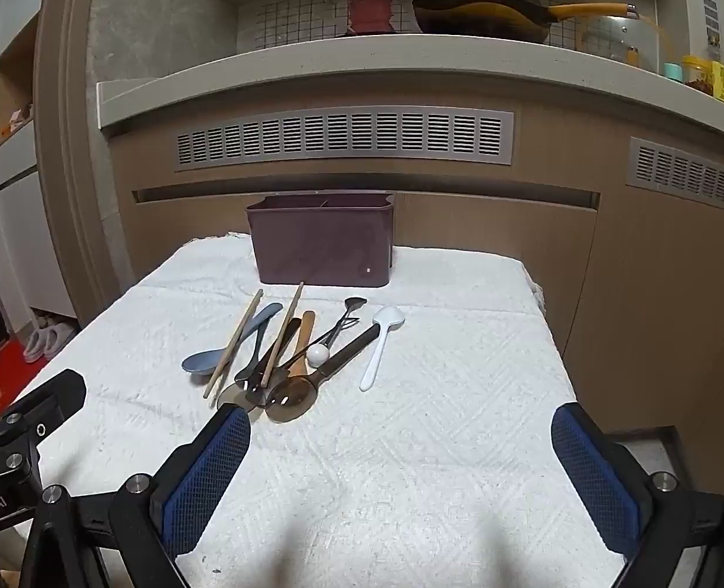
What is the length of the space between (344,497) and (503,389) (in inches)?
6.43

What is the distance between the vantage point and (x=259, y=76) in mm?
463

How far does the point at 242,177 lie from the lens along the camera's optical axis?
1.887 feet

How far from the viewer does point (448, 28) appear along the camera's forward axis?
0.57 meters

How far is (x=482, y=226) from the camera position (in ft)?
1.72

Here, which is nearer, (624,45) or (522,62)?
(522,62)

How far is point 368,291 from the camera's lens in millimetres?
448

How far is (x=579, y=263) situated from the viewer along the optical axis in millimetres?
508

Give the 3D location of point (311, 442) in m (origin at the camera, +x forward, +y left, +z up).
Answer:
(0.249, 0.039, -0.109)

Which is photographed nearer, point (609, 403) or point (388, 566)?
point (388, 566)

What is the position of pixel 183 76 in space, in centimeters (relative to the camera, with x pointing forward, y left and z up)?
(48.0, 31.8, 37.1)

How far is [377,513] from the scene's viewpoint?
195 mm

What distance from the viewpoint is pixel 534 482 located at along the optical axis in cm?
19.9

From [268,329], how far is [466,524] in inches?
11.06

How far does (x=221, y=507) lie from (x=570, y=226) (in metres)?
0.57

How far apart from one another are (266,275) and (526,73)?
0.45 metres

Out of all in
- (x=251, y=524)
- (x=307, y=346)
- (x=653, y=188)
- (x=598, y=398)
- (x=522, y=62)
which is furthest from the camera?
(x=598, y=398)

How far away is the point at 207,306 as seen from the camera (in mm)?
431

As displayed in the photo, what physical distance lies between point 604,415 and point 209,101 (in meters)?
1.02

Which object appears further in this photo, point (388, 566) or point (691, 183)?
point (691, 183)

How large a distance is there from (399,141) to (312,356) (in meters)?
0.34

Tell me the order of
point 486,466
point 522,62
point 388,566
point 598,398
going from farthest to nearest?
point 598,398 > point 522,62 > point 486,466 > point 388,566

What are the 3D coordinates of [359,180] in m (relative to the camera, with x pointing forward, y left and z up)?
(0.540, 0.007, 0.176)
